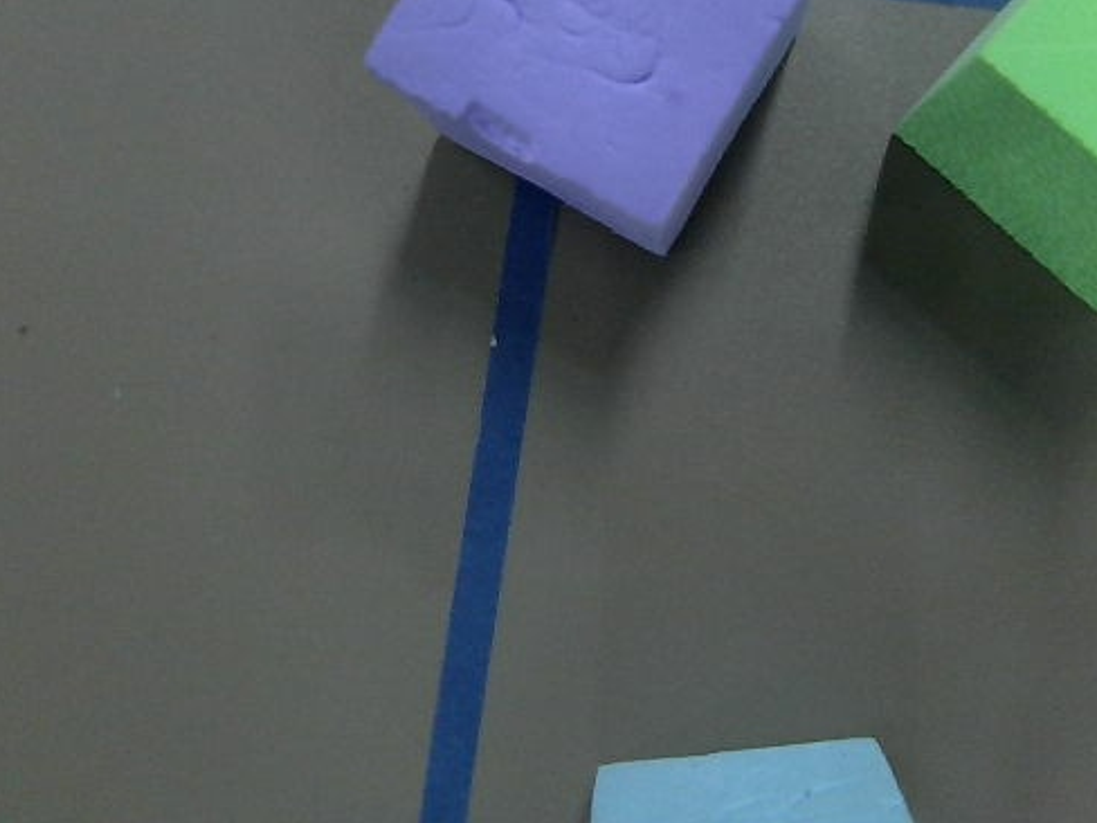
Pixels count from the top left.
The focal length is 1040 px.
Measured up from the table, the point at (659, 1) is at 6 centimeters.
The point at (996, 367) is 0 centimeters above the table.
